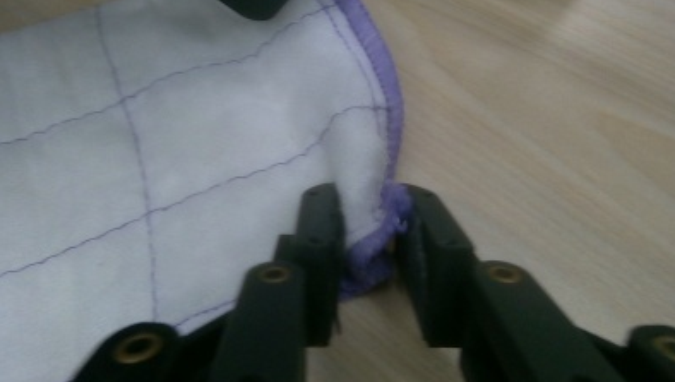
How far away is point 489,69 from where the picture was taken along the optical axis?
0.128 m

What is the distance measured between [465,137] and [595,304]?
0.059 meters

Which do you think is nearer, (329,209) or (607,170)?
(329,209)

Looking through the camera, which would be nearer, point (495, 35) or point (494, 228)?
point (494, 228)

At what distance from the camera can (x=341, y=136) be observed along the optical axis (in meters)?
0.099

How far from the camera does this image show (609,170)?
114 mm

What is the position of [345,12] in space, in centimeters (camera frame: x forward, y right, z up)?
(11.9, 0.2, 5.7)

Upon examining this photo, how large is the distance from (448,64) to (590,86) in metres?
0.047

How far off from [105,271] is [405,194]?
0.287 feet

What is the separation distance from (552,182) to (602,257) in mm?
25

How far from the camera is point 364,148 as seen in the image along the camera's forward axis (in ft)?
0.315

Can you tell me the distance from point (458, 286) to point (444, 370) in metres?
0.040

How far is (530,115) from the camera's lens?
122 millimetres

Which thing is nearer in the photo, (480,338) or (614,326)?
(480,338)

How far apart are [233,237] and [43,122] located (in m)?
0.097

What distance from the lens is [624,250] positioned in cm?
10.6

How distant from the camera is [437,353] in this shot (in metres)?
0.101

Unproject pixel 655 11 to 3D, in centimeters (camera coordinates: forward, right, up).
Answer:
(13.1, 11.1, 6.3)

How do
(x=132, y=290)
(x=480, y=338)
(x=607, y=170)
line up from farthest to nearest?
(x=607, y=170)
(x=132, y=290)
(x=480, y=338)

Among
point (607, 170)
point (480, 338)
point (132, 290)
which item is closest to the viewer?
point (480, 338)

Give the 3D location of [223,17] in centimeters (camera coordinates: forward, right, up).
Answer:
(13.2, -4.1, 6.2)

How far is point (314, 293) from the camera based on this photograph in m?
0.074

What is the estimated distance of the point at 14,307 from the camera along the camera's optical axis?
11.2 cm
